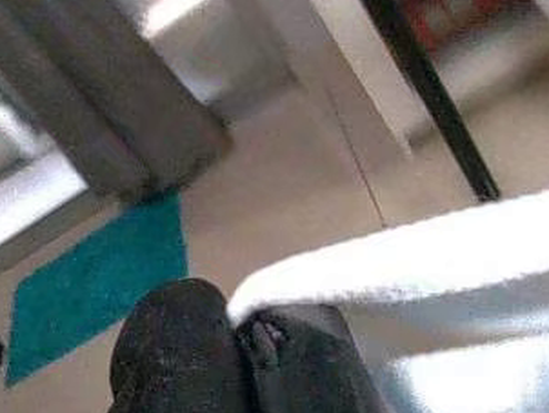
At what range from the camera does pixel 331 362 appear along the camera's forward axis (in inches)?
2.87

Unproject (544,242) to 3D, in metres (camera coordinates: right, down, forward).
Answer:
(0.029, 0.004, 0.084)

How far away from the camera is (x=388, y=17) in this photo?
663mm

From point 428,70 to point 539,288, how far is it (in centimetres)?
63.8

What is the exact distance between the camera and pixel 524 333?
0.299 ft

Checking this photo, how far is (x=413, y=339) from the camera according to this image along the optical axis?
92mm

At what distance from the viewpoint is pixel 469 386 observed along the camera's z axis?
0.094 m

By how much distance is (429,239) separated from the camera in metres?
0.087

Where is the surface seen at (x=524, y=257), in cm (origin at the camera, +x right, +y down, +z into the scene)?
(2.7, 0.6, 8.4)

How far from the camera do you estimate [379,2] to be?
655mm

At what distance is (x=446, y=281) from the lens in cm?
8.6

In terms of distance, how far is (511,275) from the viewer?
8.5 centimetres

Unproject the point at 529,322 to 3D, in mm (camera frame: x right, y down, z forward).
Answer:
(30, 14, 91)
